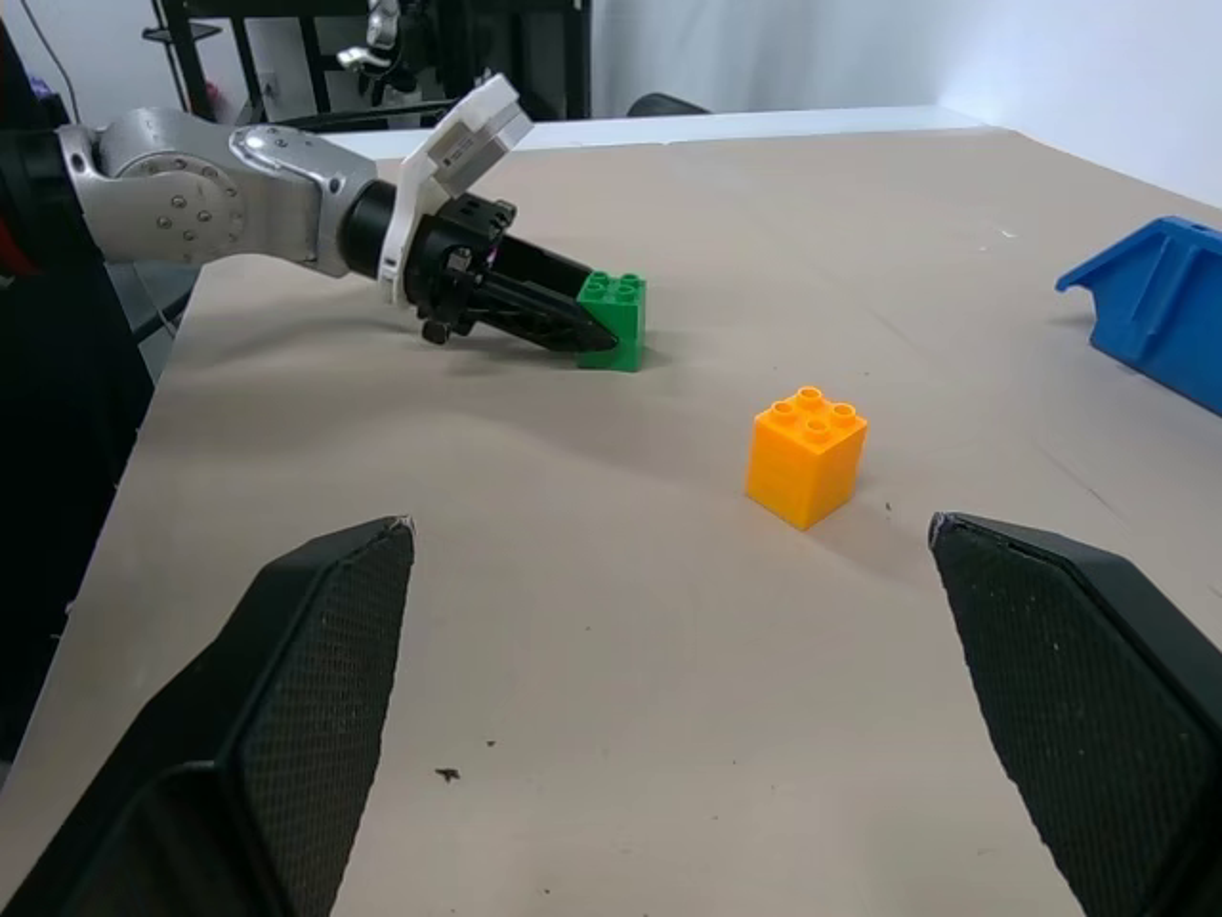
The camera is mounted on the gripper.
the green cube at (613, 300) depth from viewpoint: 14.5 in
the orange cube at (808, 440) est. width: 1.7 in
